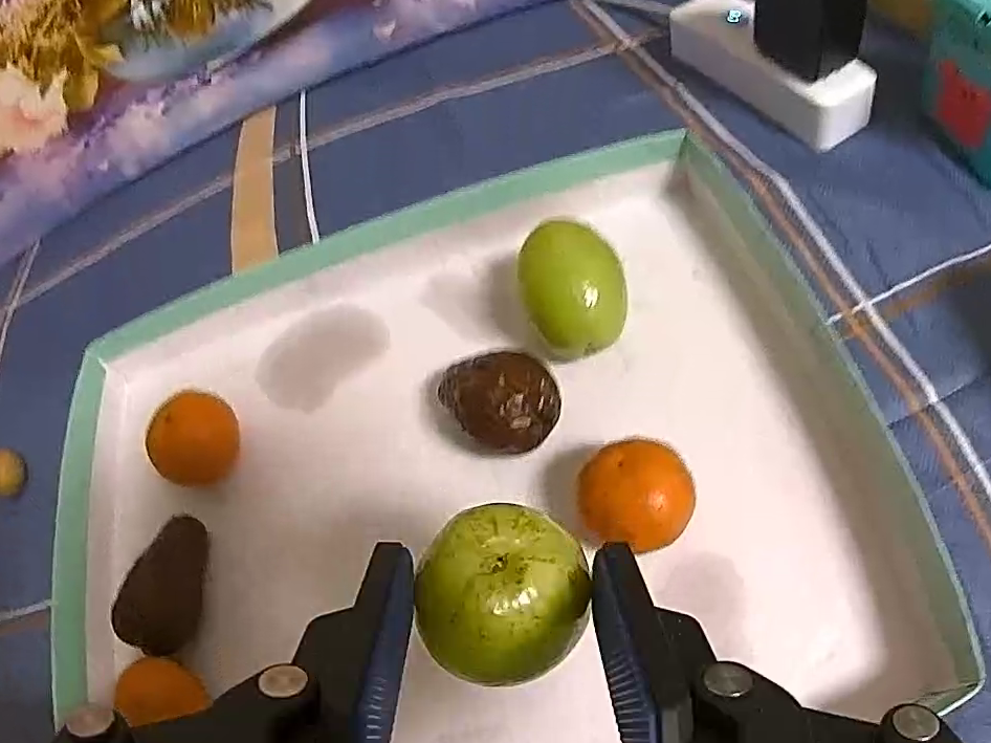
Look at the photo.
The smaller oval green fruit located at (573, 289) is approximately 0.036 m in width.
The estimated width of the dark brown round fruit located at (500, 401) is 0.037 m.
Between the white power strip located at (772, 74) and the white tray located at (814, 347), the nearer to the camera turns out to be the white tray.
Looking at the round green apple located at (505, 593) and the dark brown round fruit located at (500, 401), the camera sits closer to the round green apple.
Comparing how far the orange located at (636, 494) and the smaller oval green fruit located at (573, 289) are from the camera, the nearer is the orange.
